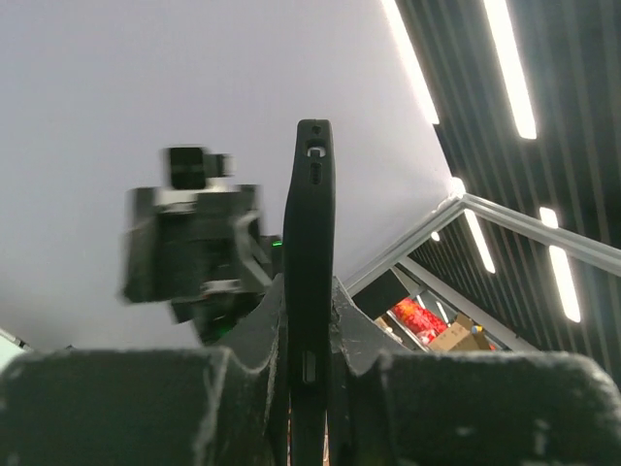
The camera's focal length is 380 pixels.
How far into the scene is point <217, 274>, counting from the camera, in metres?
Looks like 0.306m.
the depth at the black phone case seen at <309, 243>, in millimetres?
I'd say 96mm.
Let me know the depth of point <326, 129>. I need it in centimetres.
Point <326, 129> sits about 12.1cm away.
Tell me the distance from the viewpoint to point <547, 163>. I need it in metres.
Estimated at 2.131m.
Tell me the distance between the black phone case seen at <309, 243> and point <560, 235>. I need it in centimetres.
Straight line: 78.1cm.
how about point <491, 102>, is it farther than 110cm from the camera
yes
